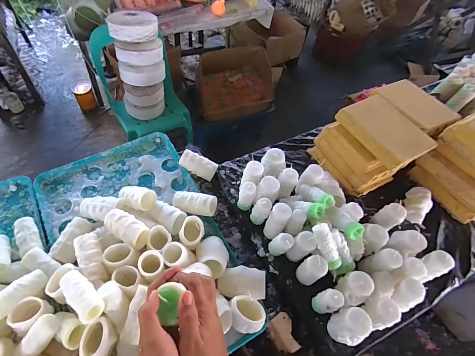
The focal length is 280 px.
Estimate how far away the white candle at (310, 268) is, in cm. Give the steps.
Edges: (297, 279), (325, 260)
Actual size ≈ 8.2 cm
Size in pixels = √((325 − 297)² + (279 − 260)²) = 34 px
Distance from the camera = focal length × actual size ÷ size in pixels = 280 × 8.2 ÷ 34 = 67.5 cm
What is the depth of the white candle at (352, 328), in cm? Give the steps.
Edges: (327, 326), (372, 326)
Actual size ≈ 9.8 cm
Size in pixels = 372 − 327 = 45 px
Distance from the camera = focal length × actual size ÷ size in pixels = 280 × 9.8 ÷ 45 = 61.0 cm
